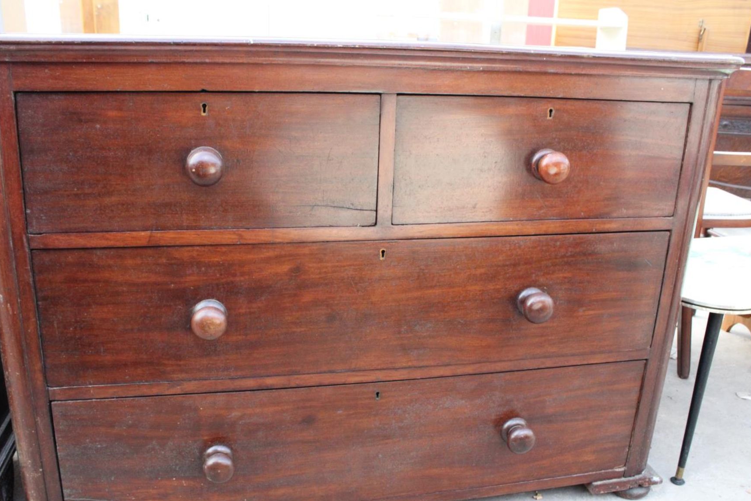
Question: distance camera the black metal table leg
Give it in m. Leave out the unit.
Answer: 1.56

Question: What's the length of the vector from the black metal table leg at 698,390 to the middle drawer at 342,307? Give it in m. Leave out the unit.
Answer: 0.75

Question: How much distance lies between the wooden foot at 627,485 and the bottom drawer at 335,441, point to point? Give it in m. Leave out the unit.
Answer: 0.59

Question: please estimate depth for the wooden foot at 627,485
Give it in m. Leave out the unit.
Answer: 1.54

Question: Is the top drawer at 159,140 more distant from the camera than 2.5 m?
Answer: no

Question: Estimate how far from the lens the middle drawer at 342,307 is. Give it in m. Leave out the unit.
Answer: 1.30

